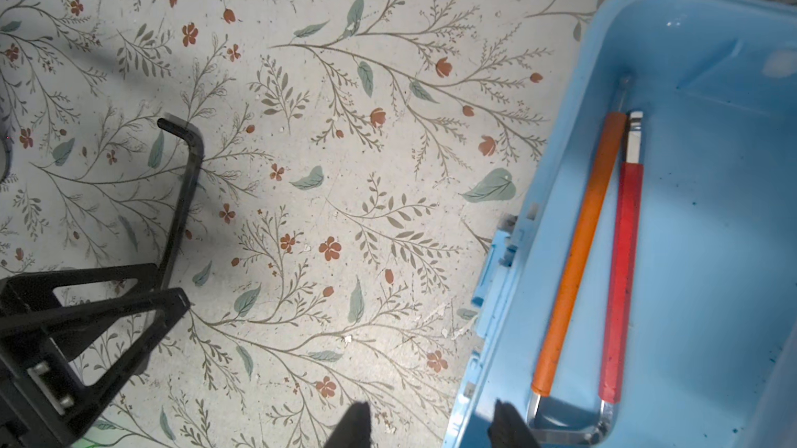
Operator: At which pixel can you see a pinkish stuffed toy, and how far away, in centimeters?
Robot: Not visible.
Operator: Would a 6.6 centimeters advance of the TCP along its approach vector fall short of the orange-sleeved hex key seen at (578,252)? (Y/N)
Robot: Y.
